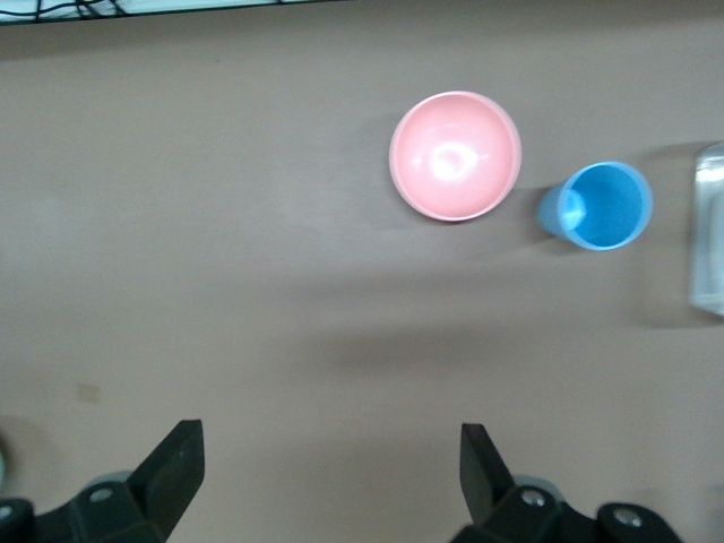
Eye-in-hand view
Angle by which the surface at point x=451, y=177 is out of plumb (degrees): 86
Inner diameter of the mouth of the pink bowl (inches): 5
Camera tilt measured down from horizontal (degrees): 84
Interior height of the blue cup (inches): 4
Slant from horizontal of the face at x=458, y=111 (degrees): 49
